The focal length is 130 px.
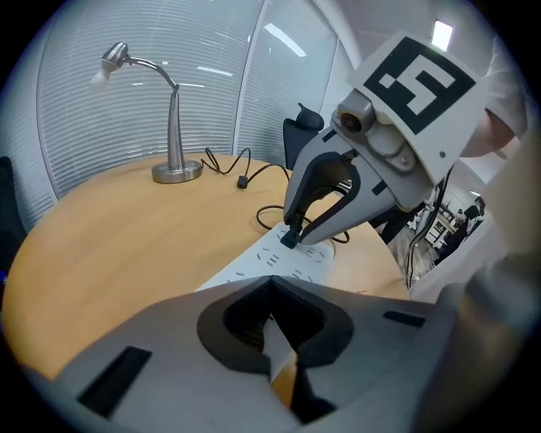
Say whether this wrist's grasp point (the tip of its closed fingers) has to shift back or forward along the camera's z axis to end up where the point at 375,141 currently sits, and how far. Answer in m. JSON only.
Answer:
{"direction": "back", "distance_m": 0.037}

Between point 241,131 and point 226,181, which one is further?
point 241,131

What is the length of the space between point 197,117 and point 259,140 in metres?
0.49

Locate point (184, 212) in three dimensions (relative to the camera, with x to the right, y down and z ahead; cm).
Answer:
(-15.3, -0.2, 20.3)

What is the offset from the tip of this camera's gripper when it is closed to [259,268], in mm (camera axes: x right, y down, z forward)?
(-18, 3, 16)

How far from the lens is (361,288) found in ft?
0.47

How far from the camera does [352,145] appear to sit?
92 millimetres

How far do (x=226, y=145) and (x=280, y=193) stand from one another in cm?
63.6

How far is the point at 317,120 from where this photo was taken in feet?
2.89

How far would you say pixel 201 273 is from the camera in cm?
12.7

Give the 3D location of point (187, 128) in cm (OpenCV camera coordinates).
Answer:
(-43.3, -45.1, 52.2)

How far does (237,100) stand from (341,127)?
0.84m

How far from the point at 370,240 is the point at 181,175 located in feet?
1.63

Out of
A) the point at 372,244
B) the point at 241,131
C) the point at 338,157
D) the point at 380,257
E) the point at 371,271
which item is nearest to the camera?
the point at 338,157

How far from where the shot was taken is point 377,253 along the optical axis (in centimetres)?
21.3

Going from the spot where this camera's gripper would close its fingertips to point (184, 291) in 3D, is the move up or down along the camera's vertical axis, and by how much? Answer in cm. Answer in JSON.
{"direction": "down", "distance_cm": 2.7}

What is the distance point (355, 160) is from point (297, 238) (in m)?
0.10

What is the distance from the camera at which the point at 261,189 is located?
350 mm

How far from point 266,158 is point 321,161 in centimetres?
105.6

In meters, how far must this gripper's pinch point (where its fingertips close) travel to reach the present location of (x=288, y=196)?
0.08

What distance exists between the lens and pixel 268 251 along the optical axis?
14.5 cm

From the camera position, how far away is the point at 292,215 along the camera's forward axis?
142mm

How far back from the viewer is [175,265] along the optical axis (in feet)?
0.41

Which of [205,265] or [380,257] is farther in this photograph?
[380,257]

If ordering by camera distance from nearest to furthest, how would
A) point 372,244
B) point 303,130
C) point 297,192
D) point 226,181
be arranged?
point 297,192 → point 372,244 → point 226,181 → point 303,130

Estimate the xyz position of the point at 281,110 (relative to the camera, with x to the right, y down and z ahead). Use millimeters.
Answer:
(90, -843, 863)

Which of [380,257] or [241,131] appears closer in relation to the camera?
[380,257]
